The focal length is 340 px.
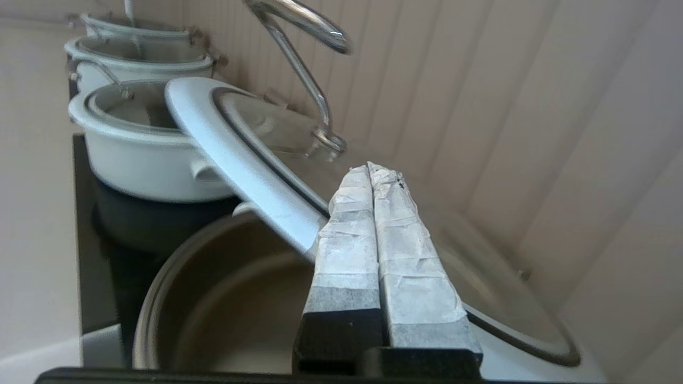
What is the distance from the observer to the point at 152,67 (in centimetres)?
82.3

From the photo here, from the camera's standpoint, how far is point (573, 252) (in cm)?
36.1

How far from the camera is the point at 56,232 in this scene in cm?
45.7

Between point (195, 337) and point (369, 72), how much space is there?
462 mm

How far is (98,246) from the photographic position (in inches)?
17.72

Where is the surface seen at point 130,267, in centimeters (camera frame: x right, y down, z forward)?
(-27.0, 9.4, 43.4)

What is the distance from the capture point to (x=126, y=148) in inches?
20.14

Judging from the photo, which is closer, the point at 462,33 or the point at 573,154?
the point at 573,154

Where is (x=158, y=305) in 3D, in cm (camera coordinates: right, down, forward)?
(-14.6, 8.8, 27.0)

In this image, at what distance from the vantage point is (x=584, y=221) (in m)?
0.350

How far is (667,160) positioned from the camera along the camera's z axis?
293 millimetres

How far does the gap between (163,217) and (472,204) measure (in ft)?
1.513

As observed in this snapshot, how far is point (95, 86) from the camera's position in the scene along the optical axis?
637 millimetres

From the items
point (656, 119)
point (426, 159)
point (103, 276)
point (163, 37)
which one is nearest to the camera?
point (656, 119)

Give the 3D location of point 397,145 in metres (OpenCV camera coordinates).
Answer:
(0.086, -0.077, 0.549)

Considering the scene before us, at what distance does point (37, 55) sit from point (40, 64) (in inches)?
4.91

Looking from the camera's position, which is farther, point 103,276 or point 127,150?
point 127,150

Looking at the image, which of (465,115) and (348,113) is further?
(348,113)

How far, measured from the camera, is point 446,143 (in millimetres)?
474

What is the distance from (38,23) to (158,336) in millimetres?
1770

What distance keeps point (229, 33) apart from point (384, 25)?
0.731 meters

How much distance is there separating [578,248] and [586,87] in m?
0.164

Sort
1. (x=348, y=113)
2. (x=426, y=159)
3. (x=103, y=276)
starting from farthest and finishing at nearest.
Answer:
(x=348, y=113) > (x=426, y=159) > (x=103, y=276)
